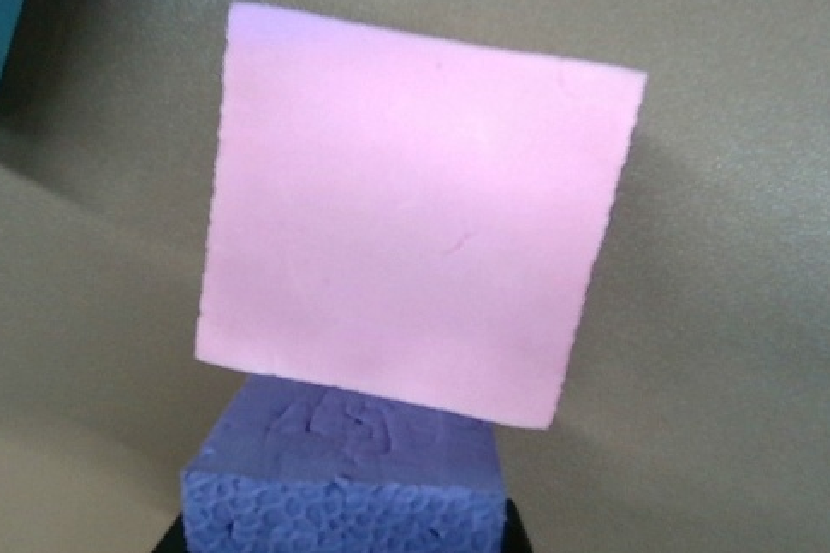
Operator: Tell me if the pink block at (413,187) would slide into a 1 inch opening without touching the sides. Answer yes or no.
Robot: No.
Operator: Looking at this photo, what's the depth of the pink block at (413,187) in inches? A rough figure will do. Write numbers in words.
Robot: Four inches.
